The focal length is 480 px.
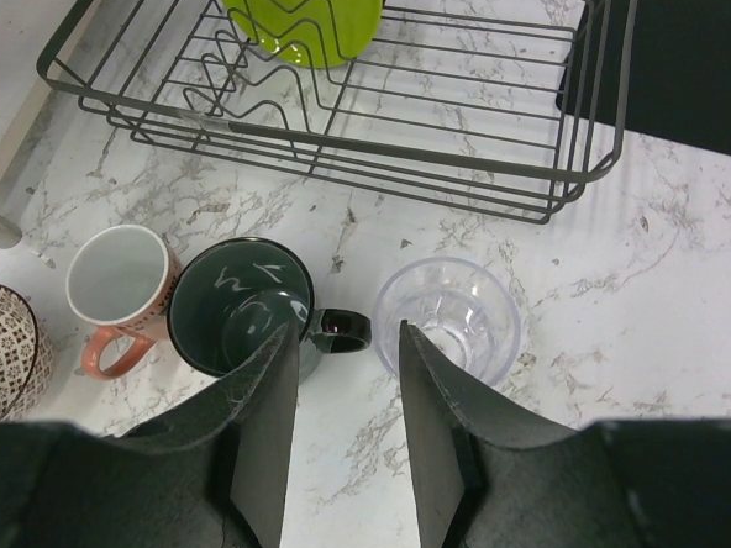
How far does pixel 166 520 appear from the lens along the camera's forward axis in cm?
5.3

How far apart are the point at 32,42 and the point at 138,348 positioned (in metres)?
0.30

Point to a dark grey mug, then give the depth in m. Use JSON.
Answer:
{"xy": [240, 305], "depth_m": 0.360}

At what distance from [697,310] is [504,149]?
7.62 inches

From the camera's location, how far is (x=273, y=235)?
0.40 m

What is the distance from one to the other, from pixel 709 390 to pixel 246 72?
47.5cm

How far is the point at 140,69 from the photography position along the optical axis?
1.590ft

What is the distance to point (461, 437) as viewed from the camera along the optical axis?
69 millimetres

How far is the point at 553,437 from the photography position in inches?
2.66

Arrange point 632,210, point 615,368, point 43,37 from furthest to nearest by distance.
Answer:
point 43,37 → point 632,210 → point 615,368

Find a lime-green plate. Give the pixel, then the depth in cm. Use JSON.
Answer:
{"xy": [301, 15], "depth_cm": 41.2}

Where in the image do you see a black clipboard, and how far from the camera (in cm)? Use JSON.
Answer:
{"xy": [690, 46], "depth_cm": 45.2}

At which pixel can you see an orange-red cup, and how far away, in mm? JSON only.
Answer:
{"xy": [116, 280], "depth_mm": 325}

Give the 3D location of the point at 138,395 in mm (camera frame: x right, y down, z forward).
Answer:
(-171, 92, 359)

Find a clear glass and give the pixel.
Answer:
[446,317]

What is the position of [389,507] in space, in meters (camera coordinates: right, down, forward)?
(0.016, 0.155, 0.321)

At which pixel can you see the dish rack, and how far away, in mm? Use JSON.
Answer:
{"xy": [332, 157], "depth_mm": 423}

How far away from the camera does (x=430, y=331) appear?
363mm

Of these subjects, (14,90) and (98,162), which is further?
(98,162)

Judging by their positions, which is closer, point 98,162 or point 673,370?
point 673,370

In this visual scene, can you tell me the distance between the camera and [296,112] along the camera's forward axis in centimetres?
45.1

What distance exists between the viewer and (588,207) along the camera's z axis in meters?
0.40
